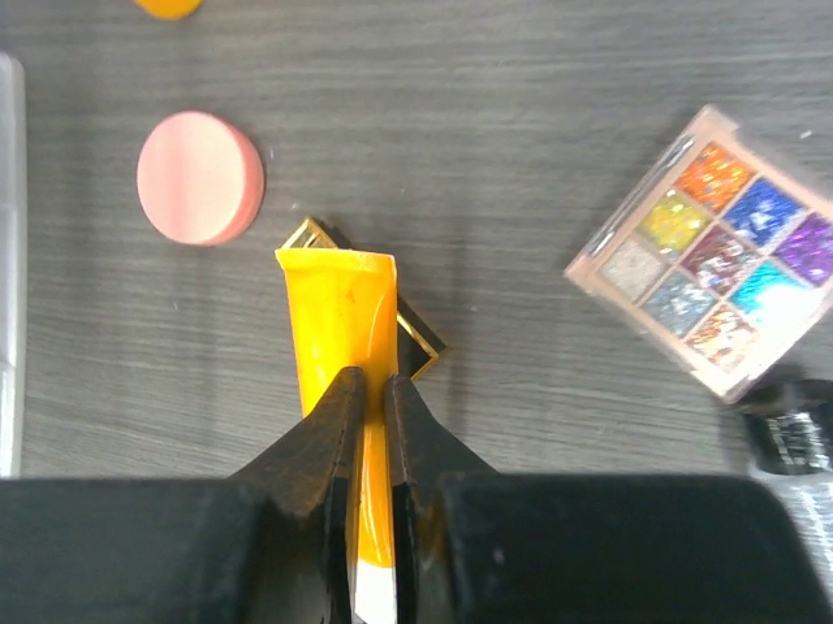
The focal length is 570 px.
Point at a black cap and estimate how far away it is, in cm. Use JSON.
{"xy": [807, 441], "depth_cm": 16.3}
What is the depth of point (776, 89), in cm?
18.2
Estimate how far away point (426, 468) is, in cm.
8.3
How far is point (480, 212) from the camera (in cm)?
21.6
